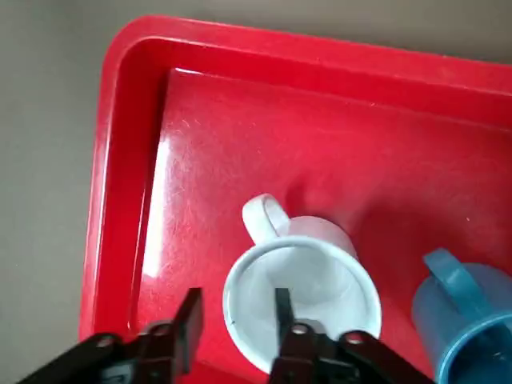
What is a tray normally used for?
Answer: It is used for holding and carrying items such as food or dishes.
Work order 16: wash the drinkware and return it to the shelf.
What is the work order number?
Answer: Work order 16
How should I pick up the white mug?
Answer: Grip it gently by its handle or rim so it doesn't tip or chip.
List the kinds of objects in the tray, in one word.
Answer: Mugs
What lateral correction lines the TCP up with the blue cup located at (x=465, y=320)?
Answer: right: 10.2 centimetres
